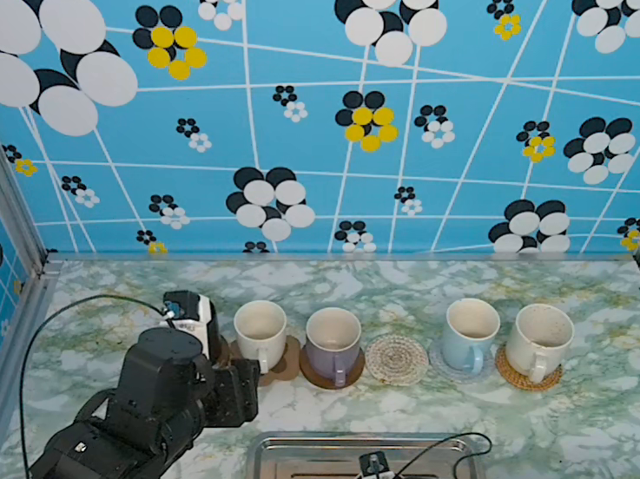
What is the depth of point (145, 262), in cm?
122.9
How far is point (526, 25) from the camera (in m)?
0.93
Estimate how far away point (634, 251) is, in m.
1.26
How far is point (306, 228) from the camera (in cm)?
122.1
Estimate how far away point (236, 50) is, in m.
0.96
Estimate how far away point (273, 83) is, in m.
1.01
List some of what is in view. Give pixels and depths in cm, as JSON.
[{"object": "tan wicker round coaster", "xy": [504, 367], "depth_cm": 106.3}, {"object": "multicolour woven round coaster", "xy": [393, 359], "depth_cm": 107.3}]
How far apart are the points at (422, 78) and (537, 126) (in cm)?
21.8
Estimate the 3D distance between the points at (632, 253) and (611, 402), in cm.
38.4
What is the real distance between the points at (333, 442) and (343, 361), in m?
0.13
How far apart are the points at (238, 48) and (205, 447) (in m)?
0.60
